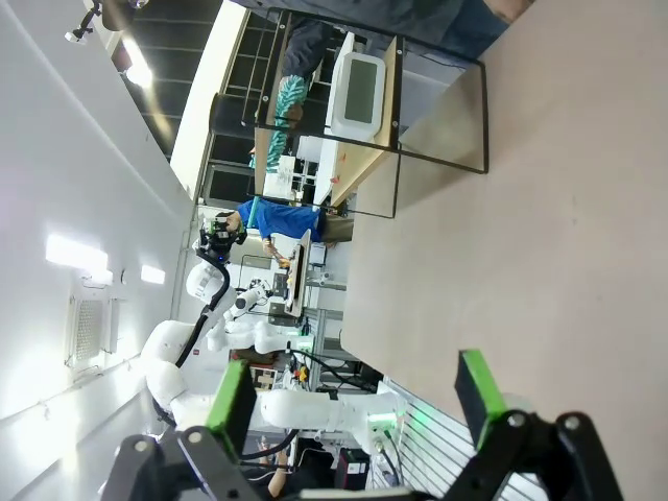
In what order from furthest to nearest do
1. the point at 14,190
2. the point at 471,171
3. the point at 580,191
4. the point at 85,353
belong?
the point at 85,353
the point at 14,190
the point at 471,171
the point at 580,191

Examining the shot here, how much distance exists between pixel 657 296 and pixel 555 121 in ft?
0.802

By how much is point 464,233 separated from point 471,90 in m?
0.257

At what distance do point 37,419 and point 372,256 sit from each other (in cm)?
242.5

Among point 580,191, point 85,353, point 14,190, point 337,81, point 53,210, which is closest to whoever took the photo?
point 580,191

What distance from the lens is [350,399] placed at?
1037mm

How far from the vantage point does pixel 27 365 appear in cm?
176.7

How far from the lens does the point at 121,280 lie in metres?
3.352

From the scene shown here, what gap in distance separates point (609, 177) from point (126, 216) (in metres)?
3.846

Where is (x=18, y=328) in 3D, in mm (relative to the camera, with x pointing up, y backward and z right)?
(-431, -1693, -1945)

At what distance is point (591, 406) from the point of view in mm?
277

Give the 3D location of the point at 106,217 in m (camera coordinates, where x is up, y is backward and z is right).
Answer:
(0.359, -2.898, -2.016)

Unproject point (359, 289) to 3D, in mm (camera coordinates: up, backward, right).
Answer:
(-95, -1128, 75)

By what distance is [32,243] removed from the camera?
6.036ft

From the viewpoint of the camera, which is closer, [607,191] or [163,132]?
[607,191]

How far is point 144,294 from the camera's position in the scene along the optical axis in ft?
13.295

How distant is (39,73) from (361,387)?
117.77 inches

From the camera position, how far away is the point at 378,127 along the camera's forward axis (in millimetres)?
572

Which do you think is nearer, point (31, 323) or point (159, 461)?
point (159, 461)

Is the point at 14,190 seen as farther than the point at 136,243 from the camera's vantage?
No

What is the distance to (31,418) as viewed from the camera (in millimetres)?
1686

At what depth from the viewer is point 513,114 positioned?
18.25 inches

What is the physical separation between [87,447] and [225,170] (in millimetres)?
4379
